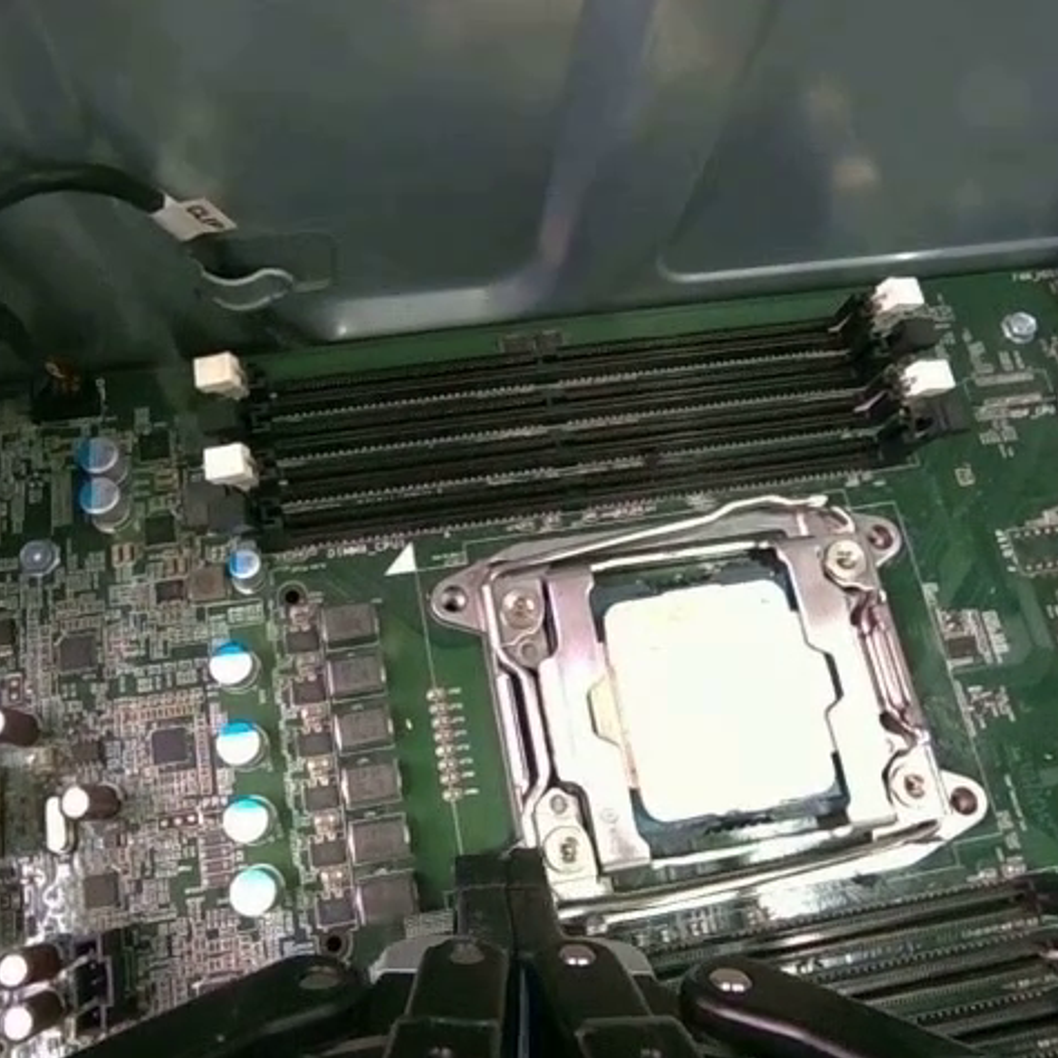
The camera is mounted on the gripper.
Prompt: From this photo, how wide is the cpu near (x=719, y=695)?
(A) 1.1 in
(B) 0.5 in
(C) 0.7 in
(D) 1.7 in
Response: D

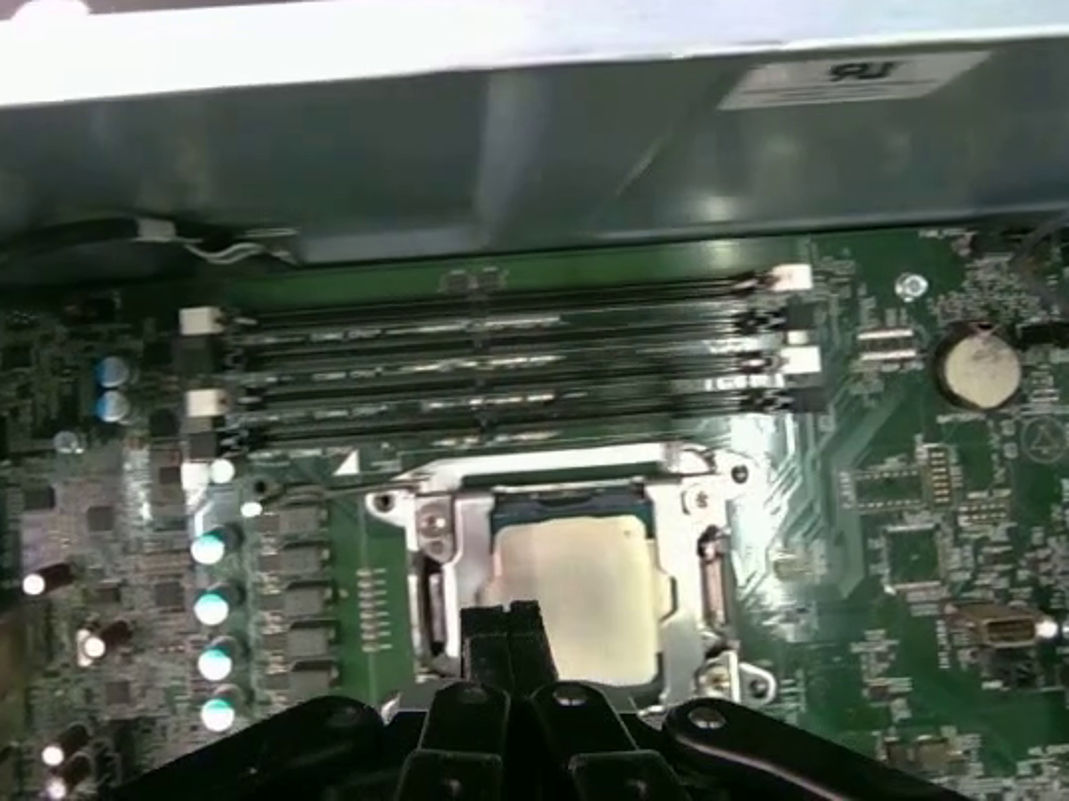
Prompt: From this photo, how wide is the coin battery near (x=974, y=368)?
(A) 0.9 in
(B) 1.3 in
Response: A

